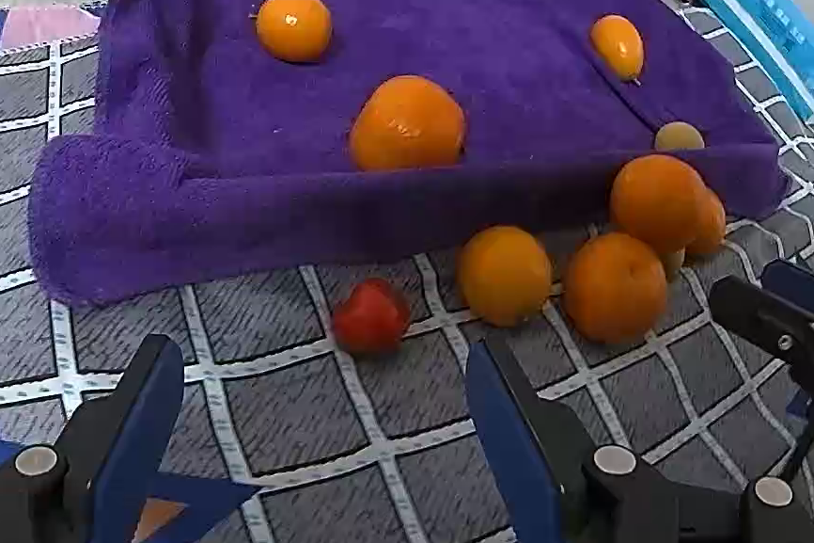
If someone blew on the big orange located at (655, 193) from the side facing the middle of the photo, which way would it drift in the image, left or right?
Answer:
right
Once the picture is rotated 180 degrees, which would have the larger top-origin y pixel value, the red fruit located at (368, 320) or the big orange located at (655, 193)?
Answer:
the big orange
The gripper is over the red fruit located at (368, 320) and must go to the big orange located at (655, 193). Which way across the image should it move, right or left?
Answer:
right
